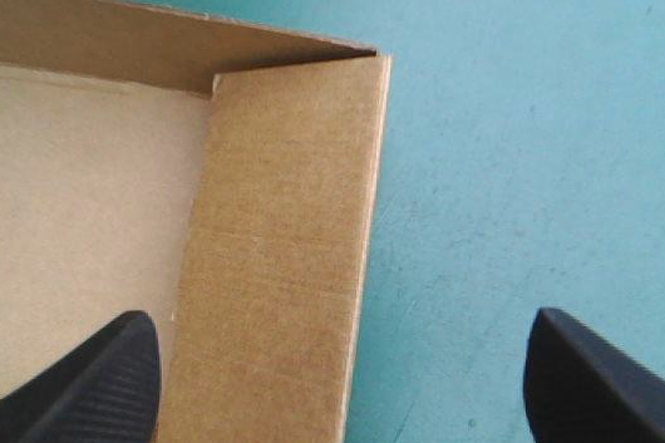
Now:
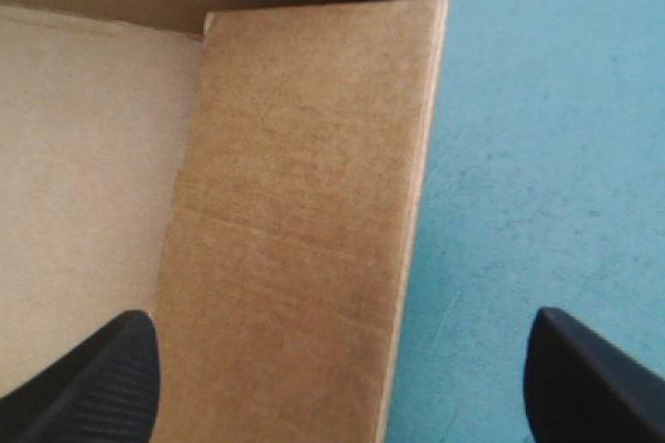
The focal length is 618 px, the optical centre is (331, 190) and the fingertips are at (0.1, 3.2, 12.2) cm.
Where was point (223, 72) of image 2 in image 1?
[228, 119]
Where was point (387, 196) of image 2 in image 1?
[350, 200]
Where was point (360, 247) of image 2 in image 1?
[333, 239]
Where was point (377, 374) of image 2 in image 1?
[346, 328]
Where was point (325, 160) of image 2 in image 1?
[306, 179]
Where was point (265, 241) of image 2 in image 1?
[263, 244]
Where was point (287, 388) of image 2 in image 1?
[282, 349]
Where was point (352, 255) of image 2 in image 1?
[327, 246]
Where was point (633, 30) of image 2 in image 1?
[545, 86]
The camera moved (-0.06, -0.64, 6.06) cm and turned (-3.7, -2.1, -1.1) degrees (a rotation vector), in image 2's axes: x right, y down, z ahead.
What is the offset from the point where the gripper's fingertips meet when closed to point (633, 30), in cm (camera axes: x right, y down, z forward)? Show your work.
In image 1: (545, 86)
Lens distortion: small
Corrected for the turn = (545, 86) rotated by (3.7, 2.1, 1.1) degrees = (576, 47)
Disparity in x = 576 − 633 = -57 px
Pixels from centre = 576 − 331 = 245 px
Depth = (focal length × move right − pixels from centre × move ahead) / disparity = (618 × (-0.06) − 245 × 6.06) / (-57) = (-37.08 − 1484.7) / (-57) = -1521.78 / (-57) = 26.7 cm
Right of the camera ≈ 12.9 cm
Down from the camera ≈ -6.8 cm
Offset = (right, down, depth) − fingertips = (12.9, -6.8, 26.7) − (0.1, 3.2, 12.2) = (12.8, -10.0, 14.5) cm
Is that point where the fingertips would close? no
